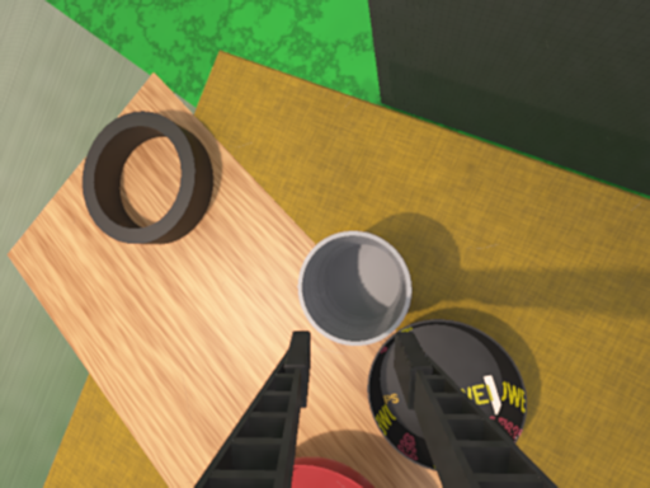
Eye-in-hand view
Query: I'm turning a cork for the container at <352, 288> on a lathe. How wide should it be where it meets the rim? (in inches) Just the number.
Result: 2.2
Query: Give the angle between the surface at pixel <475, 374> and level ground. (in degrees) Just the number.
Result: 0
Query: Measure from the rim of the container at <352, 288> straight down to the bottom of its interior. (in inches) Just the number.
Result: 2.0
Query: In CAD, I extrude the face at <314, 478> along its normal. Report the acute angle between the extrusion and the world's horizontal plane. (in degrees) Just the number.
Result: 90
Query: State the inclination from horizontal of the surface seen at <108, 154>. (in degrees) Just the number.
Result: 89
